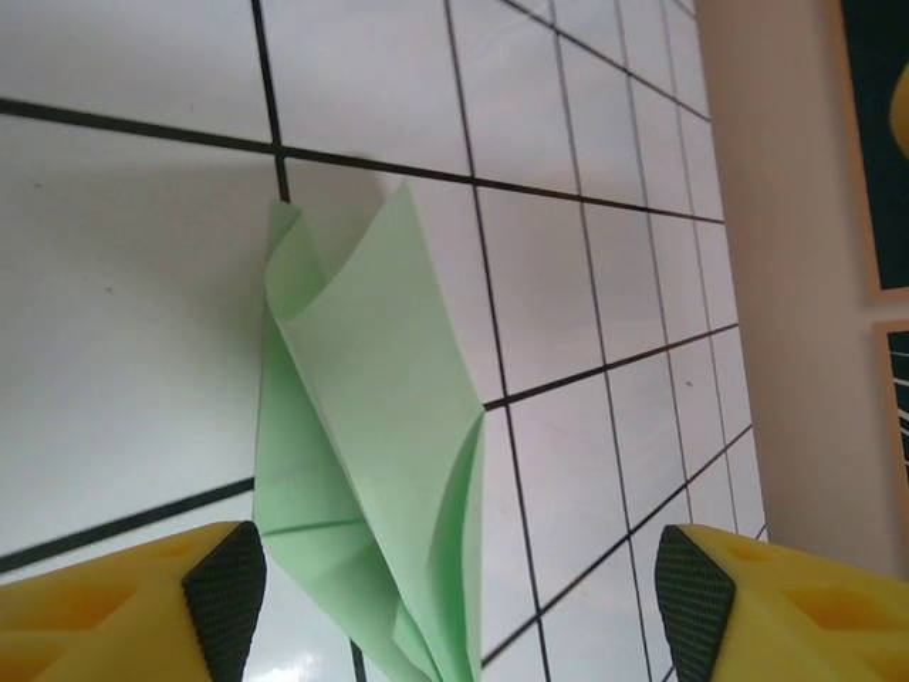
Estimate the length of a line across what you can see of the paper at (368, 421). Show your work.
True size ≈ 14.7 cm
Edges: (366, 653), (371, 224)
Size in the image = sqrt((371 - 366)^2 + (653 - 224)^2) = 429 px
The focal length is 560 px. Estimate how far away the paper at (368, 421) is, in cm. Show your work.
Depth = focal length * true size / size in the image = 560 * 14.7 / 429 = 19.2 cm
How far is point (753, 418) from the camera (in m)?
0.619
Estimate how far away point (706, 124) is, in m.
0.535
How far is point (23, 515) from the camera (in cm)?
12.1
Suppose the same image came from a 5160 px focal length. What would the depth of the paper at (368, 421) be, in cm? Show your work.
Depth = focal length * true size / size in the image = 5160 * 14.7 / 429 = 176.8 cm
